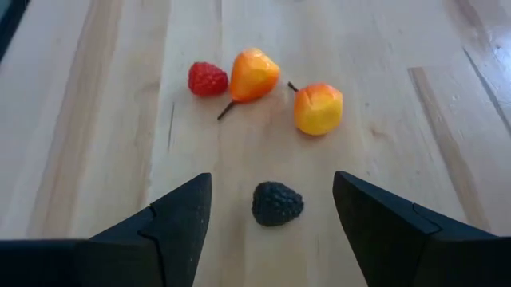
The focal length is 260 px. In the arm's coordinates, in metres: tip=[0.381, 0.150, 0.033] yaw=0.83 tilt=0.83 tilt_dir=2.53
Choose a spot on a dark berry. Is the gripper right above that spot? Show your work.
Dark berry: pixel (278, 202)
Spot straight below the gripper: (282, 200)
Gap right in the picture ≈ -0.003 m
Gap up in the picture ≈ -0.001 m
Picture right, in the arm's axes = (cos(yaw), sin(yaw)) = (cos(0.83), sin(0.83)) = (0.675, 0.738)
Picture up, in the arm's axes = (-sin(yaw), cos(yaw)) = (-0.738, 0.675)
Move = gap right * picture right + gap up * picture up = -0.003 * (0.675, 0.738) + (-0.001) * (-0.738, 0.675) = (-0.001, -0.003) m
Goal = tip + move = (0.381, 0.150) + (-0.001, -0.003) = (0.380, 0.147) m
Length of the move = sqrt((-0.001)^2 + (-0.003)^2) = 0.003 m
Lined up (within 0.02 m)? 0.003 < 0.02, so yes
